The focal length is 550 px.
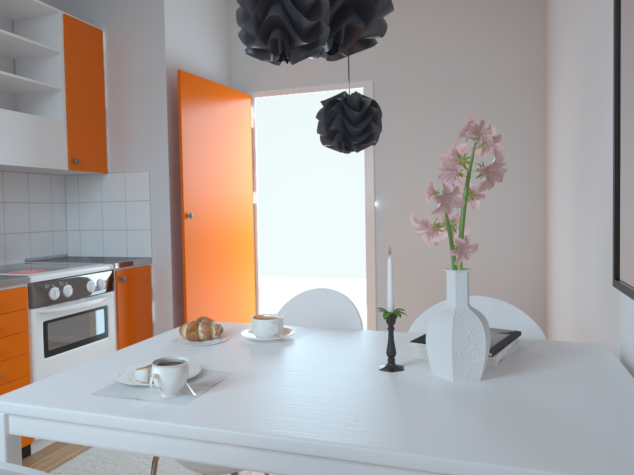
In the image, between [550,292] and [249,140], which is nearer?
[550,292]

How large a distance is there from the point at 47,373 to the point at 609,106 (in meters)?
2.62

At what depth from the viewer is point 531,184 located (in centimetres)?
360

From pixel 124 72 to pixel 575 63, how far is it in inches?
103

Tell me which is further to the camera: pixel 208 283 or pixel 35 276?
pixel 208 283

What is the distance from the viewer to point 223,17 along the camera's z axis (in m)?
4.16

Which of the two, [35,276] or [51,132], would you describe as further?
[51,132]

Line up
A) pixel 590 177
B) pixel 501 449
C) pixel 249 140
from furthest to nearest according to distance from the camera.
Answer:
1. pixel 249 140
2. pixel 590 177
3. pixel 501 449

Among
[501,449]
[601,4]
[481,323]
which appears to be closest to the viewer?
[501,449]

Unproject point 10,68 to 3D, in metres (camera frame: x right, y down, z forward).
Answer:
(-1.75, -0.98, 3.31)

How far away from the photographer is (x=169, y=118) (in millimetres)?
3451

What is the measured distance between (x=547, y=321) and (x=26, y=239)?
328cm

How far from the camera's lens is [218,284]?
12.3 ft

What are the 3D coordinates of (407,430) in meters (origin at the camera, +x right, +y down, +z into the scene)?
(0.18, 0.34, 0.94)

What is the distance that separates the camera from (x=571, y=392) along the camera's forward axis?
1.11m

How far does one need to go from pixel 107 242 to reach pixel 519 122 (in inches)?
111

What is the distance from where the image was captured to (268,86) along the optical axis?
418cm

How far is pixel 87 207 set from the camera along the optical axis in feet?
12.0

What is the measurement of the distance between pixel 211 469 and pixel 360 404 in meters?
0.63

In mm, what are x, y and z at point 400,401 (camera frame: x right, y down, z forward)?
(197, 333, 1076)

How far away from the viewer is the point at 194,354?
1456mm

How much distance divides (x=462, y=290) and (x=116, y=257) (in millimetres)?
2804

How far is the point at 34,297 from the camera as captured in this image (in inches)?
103
